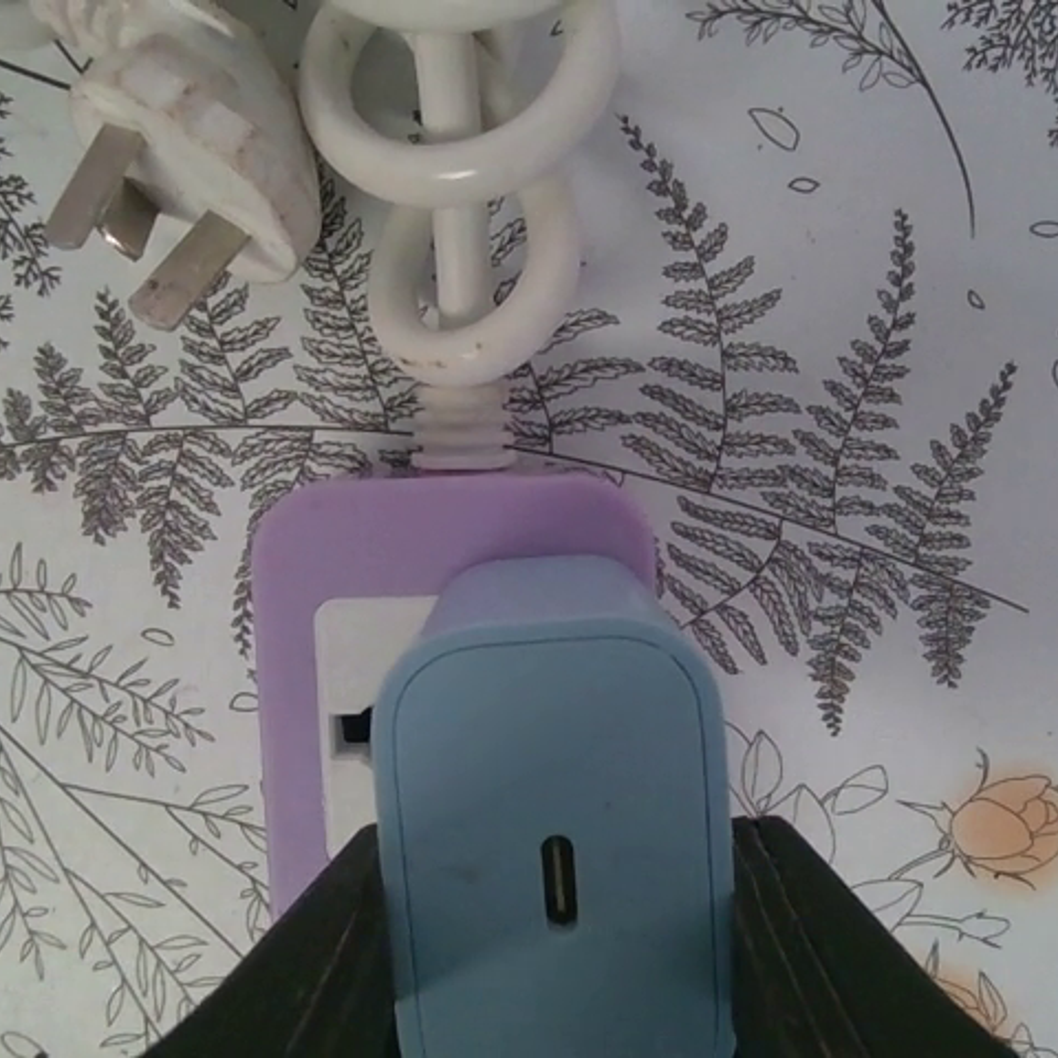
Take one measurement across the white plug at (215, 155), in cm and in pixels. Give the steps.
Real size ~ 2.8 cm
Opposite edges: (79, 166), (310, 149)
Size in pixels = sqrt((310 - 79)**2 + (166 - 149)**2) = 232 px
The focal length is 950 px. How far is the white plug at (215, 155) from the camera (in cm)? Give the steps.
Depth = focal length * real size / size in pixels = 950 * 2.8 / 232 = 11.5 cm
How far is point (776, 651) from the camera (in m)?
0.146
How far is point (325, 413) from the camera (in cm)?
14.2
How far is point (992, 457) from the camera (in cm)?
14.3
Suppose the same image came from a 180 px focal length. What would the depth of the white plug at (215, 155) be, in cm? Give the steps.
Depth = focal length * real size / size in pixels = 180 * 2.8 / 232 = 2.2 cm
